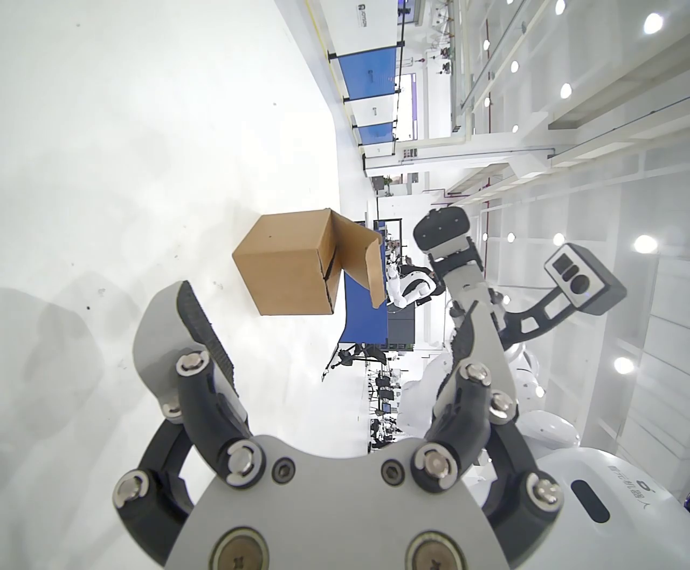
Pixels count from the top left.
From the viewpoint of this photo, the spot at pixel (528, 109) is 4.3m away.
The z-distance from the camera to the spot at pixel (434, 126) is 5.5m.
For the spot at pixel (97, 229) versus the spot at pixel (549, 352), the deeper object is the spot at pixel (549, 352).
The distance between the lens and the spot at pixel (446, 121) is 5.5m.
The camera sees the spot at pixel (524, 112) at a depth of 4.4m.
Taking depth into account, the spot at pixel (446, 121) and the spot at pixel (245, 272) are 6.9m apart.
